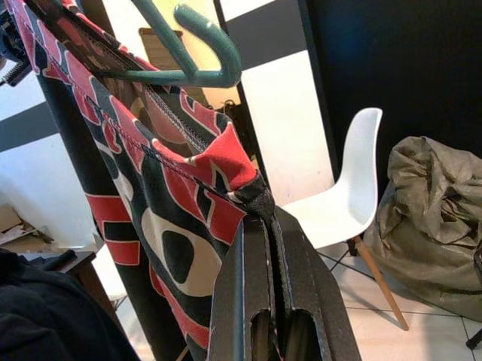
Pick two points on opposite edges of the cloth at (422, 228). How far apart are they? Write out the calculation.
Physical size ≈ 57.0 cm
Endpoints: (422, 137), (422, 298)
Size in pixels = 298 - 137 = 161 px
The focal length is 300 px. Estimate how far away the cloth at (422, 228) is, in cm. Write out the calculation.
Distance from the camera = focal length · physical size / size in pixels = 300 · 57.0 / 161 = 106.2 cm
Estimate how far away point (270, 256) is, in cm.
7.8
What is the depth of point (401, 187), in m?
1.039
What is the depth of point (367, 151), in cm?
94.3
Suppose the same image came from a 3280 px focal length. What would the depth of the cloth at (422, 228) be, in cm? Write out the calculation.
Distance from the camera = focal length · physical size / size in pixels = 3280 · 57.0 / 161 = 1161.2 cm
